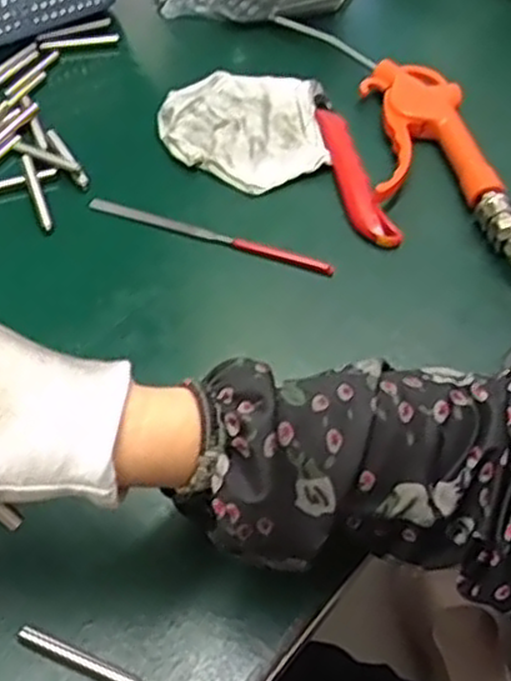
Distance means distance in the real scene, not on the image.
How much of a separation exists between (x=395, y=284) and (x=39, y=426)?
0.28 meters

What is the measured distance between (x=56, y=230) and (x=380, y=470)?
27.2 cm

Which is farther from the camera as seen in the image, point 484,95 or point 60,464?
point 484,95

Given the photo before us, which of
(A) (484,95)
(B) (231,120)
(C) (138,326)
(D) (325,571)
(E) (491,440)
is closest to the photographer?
(E) (491,440)

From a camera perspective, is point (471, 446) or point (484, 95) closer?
point (471, 446)

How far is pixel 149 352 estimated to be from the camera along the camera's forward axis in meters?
0.45

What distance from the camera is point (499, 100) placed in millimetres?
724

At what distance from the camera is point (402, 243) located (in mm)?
497

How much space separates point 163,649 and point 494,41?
1.889 feet

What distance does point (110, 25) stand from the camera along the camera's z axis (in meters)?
0.64

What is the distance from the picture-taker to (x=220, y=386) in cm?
31.0

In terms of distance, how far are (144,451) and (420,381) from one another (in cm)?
12.4

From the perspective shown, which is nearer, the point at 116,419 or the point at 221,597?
the point at 116,419

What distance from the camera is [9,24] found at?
0.59 m

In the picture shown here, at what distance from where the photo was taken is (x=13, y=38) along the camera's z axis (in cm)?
59.7

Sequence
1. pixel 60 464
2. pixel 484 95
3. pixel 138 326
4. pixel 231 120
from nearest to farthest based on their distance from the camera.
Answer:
1. pixel 60 464
2. pixel 138 326
3. pixel 231 120
4. pixel 484 95

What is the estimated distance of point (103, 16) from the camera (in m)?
0.63

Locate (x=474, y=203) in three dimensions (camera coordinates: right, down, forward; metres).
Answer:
(0.142, -0.089, 0.514)

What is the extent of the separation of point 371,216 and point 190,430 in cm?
25.4

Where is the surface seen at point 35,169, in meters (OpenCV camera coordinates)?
(-0.145, -0.113, 0.525)

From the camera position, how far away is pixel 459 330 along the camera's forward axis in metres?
0.47

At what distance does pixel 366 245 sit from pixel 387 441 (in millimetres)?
202

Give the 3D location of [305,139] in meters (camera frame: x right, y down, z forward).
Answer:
(0.034, -0.138, 0.543)
